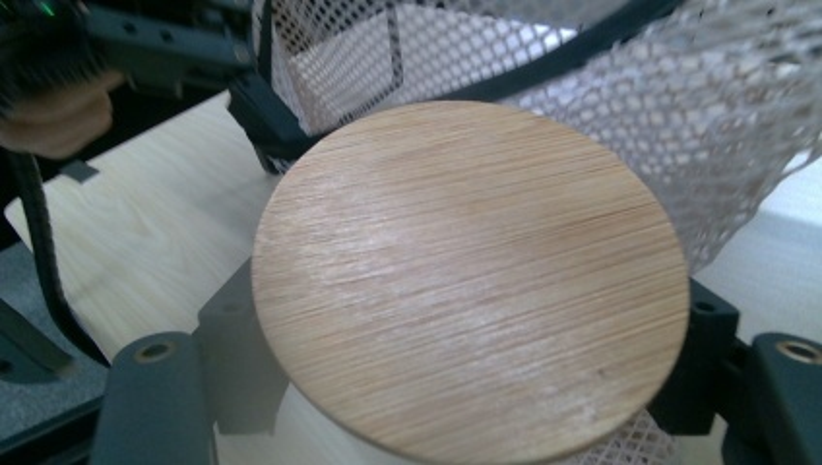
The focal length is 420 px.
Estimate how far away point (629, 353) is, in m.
0.051
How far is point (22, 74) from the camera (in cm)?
12.9
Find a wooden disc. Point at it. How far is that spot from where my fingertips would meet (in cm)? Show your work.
Where the fingertips would meet: at (443, 256), depth ≈ 11.2 cm
Wooden disc: at (472, 276), depth ≈ 5.7 cm
Forward = object depth − fingertip depth = 5.7 − 11.2 = -5.5 cm
Right of the fingertips ≈ -0.1 cm
Down from the fingertips ≈ -0.1 cm
Distance = √(forward² + right² + down²) = √((-5.5)² + (-0.1)² + (-0.1)²) = 5.5 cm
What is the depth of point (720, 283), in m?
0.262
